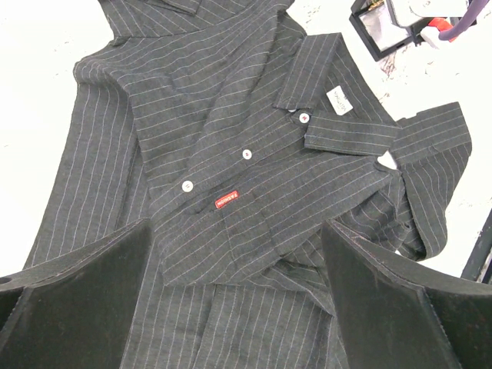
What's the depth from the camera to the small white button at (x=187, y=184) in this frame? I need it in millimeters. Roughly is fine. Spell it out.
Three hundred sixteen millimetres.
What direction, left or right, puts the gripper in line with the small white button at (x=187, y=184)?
Left.
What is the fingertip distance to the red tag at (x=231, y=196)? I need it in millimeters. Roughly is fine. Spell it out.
One hundred fifty-one millimetres.
